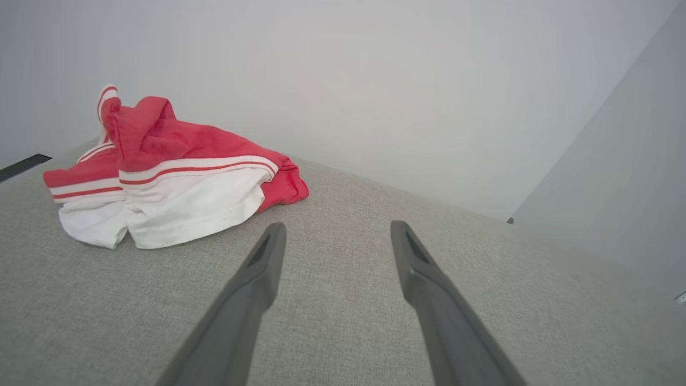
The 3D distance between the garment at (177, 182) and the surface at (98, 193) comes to 3 inches.
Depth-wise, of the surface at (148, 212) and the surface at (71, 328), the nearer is the surface at (71, 328).
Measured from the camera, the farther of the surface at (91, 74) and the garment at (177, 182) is the surface at (91, 74).
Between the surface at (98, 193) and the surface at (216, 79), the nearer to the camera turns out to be the surface at (98, 193).
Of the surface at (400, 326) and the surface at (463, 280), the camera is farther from the surface at (463, 280).
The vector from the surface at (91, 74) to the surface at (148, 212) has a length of 26 inches.
